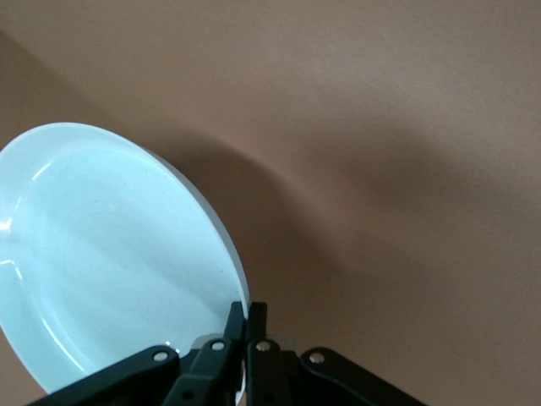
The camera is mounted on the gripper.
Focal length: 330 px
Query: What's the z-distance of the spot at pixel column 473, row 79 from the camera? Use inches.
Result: 7.5 in
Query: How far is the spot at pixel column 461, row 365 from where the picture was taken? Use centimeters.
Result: 23.3 cm
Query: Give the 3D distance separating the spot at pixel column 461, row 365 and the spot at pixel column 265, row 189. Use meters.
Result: 0.191 m
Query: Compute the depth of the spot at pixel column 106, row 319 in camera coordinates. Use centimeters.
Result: 20.1 cm
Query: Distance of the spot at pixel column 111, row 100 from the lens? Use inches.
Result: 10.7 in
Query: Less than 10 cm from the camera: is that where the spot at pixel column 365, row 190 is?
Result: nope
